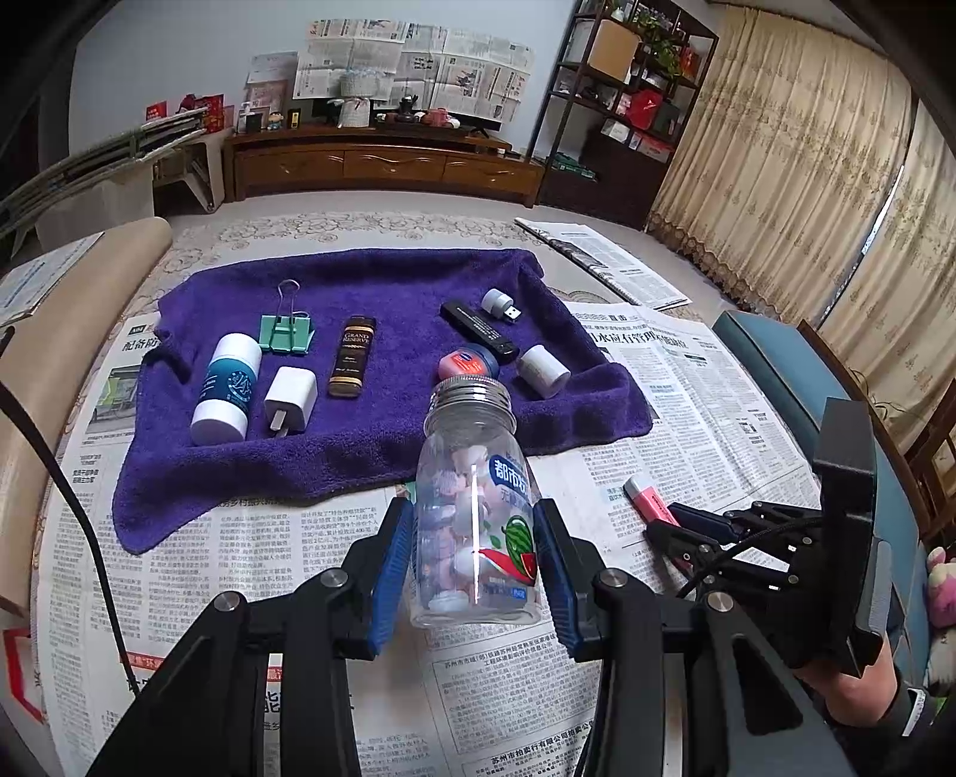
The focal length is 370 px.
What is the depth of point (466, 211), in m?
1.717
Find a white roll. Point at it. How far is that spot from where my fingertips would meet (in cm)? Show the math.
Where the fingertips would meet: at (471, 512), depth ~ 13.1 cm
White roll: at (542, 370), depth ~ 26.1 cm
Ahead = object depth - fingertip depth = 26.1 - 13.1 = 13.0 cm
Right of the fingertips ~ 5.1 cm
Down from the fingertips ~ -6.8 cm
Total distance = sqrt(ahead**2 + right**2 + down**2) = sqrt(13.0**2 + 5.1**2 + (-6.8)**2) = 15.5 cm
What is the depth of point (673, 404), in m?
0.323
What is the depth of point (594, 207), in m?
2.217
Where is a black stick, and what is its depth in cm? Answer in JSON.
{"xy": [478, 330], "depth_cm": 29.5}
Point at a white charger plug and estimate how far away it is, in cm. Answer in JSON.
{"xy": [290, 397], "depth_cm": 19.4}
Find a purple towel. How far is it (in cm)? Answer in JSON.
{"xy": [383, 442], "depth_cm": 18.8}
